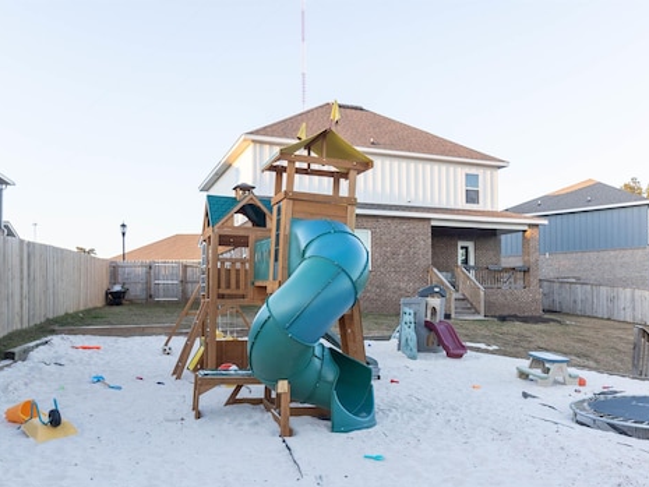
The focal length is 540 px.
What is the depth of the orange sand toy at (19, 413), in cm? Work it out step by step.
Opposite edges: (5, 418), (34, 406)
Physical size ≈ 36.6 cm
Size in the image = √((34 - 5)² + (418 - 406)²) = 31 px
Distance = focal length × physical size / size in the image = 540 × 36.6 / 31 = 637.5 cm
